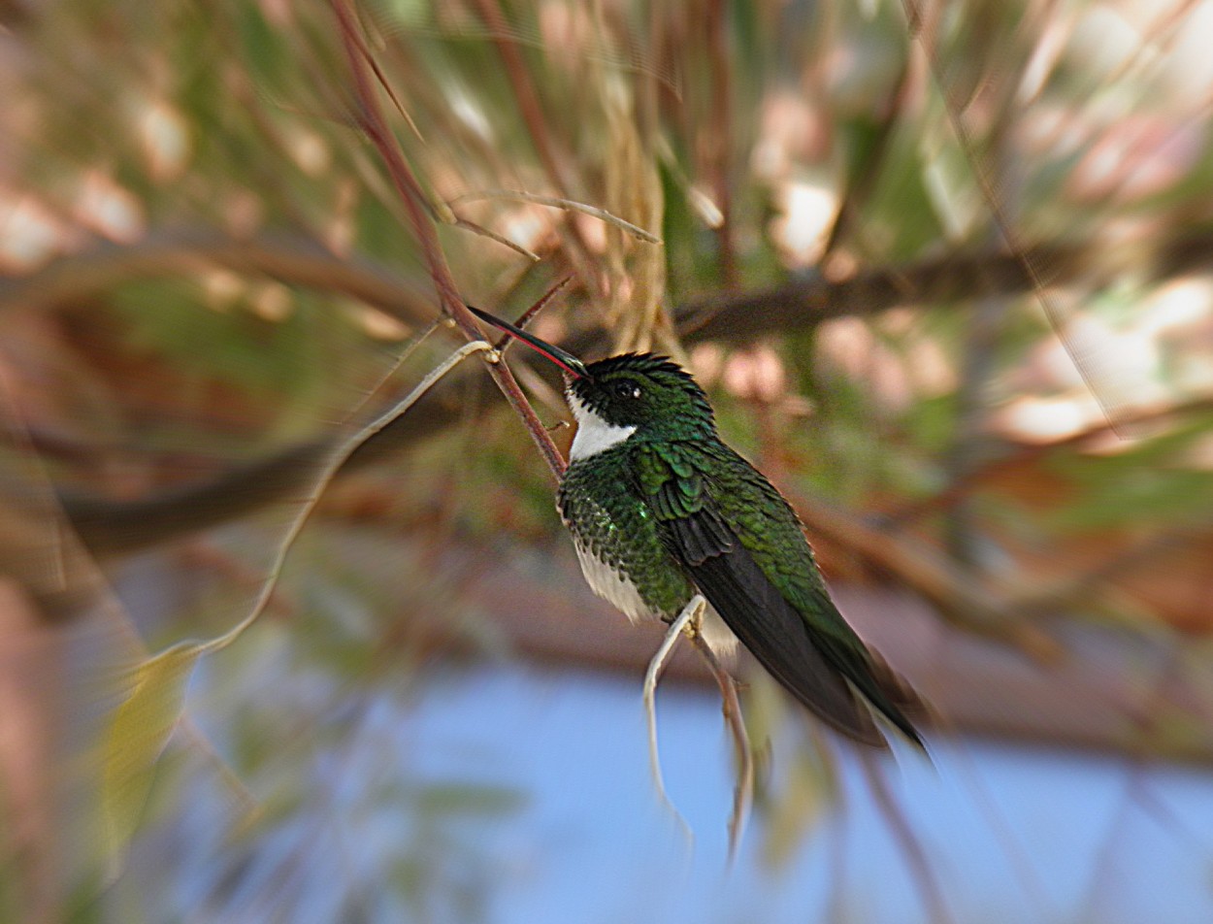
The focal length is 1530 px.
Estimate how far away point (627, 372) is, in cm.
24.7
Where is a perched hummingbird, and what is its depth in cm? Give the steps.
Position in the image: (706, 535)
Edges: (470, 306), (921, 745)
Apparent size = √((921 - 470)² + (745 - 306)²) = 629 px
Physical size ≈ 10.3 cm
Depth = focal length × physical size / apparent size = 1530 × 10.3 / 629 = 25.1 cm
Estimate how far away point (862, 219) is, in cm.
24.0
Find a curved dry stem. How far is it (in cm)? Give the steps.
Position in the image: (324, 482)
Edges: (200, 652), (476, 340)
Apparent size = √((476 - 200)² + (652 - 340)²) = 417 px
Physical size ≈ 6.9 cm
Depth = focal length × physical size / apparent size = 1530 × 6.9 / 417 = 25.3 cm
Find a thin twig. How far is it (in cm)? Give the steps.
Position in the image: (737, 744)
Edges: (702, 636), (736, 859)
Apparent size = √((736 - 702)² + (859 - 636)²) = 226 px
Physical size ≈ 3.7 cm
Depth = focal length × physical size / apparent size = 1530 × 3.7 / 226 = 25.0 cm
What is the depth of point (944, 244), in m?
0.241
